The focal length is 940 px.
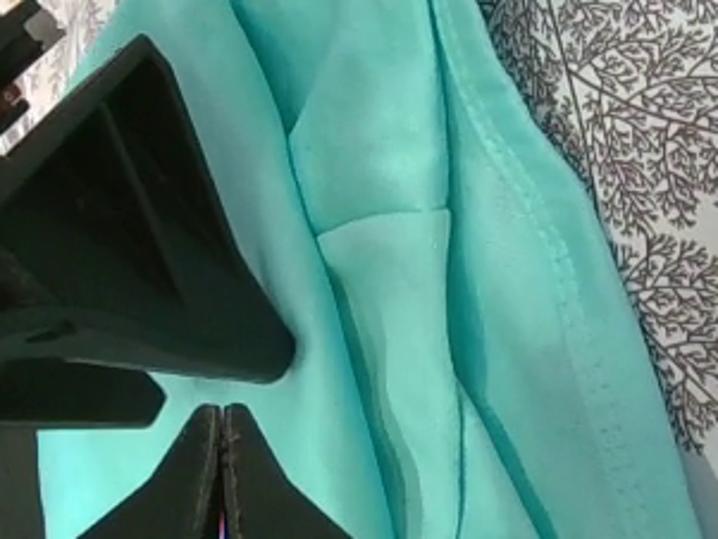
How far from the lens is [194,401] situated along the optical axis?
24.3 cm

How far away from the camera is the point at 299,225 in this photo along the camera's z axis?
218 mm

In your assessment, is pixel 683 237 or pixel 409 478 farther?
pixel 409 478

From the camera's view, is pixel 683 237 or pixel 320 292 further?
pixel 320 292

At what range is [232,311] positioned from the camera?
19.9 centimetres

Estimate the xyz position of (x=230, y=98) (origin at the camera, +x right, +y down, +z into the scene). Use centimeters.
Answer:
(-3.1, -4.1, 22.4)

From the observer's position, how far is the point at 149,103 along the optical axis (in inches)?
7.43

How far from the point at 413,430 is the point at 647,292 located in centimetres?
6.0

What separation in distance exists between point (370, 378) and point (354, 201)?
40 mm

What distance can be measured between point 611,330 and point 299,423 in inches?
2.84

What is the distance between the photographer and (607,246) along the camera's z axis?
181 mm

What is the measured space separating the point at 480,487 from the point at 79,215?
0.100m

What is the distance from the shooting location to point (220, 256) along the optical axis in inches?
8.01

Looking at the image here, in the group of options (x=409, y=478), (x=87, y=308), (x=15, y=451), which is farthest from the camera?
(x=15, y=451)

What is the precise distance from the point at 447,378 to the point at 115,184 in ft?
0.259

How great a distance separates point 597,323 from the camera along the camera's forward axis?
181 mm

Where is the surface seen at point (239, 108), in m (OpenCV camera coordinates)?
(-0.029, -0.038, 0.224)

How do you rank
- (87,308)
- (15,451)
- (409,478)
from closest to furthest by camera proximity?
(87,308) → (409,478) → (15,451)

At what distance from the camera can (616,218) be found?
0.181 m

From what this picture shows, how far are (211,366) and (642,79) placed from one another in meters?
0.097

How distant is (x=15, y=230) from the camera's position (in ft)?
0.513

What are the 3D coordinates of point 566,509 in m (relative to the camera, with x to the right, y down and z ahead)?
(0.039, 0.046, 0.185)
